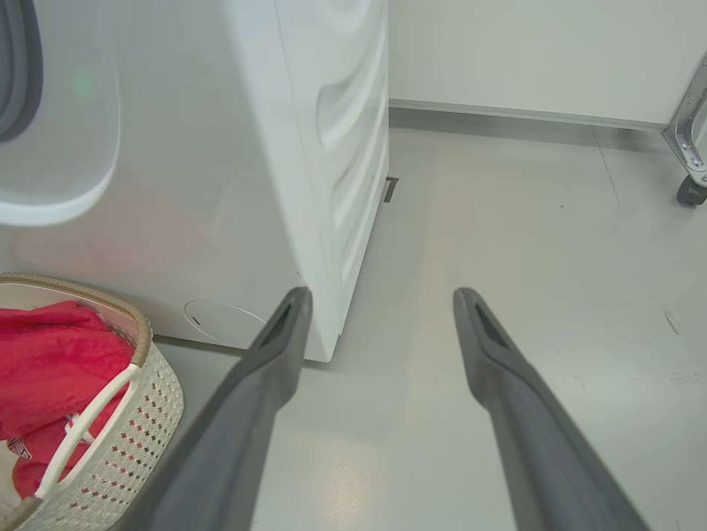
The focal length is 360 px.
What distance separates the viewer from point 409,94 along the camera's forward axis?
0.87 m

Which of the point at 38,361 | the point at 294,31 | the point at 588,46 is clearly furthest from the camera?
the point at 588,46

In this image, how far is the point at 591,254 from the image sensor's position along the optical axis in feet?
2.03

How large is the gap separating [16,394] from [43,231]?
6.43 inches

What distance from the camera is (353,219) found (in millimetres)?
505

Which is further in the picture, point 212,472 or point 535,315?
point 535,315

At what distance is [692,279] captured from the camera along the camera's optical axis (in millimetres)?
564

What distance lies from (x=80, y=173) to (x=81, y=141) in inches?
1.45

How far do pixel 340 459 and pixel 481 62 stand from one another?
808 millimetres

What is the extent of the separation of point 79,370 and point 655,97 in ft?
3.59

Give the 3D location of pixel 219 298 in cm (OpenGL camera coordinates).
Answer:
(-15.0, -3.6, -39.9)

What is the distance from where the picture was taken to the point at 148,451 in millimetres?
381

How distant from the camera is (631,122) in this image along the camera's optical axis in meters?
0.78

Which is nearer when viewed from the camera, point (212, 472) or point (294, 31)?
point (212, 472)

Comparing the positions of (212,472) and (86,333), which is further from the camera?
(86,333)

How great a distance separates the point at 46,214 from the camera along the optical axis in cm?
35.8

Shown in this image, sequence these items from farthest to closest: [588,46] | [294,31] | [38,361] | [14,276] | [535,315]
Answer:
[588,46] → [535,315] → [14,276] → [38,361] → [294,31]

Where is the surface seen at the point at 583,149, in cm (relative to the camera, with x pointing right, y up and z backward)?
(54.3, 27.6, -84.5)

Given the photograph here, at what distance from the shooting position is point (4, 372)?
345 mm

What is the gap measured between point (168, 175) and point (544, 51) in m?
0.79

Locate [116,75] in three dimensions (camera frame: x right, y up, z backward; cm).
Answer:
(-14.7, 11.8, -23.0)

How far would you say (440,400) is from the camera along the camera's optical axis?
1.497ft

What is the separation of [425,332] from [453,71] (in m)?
0.60
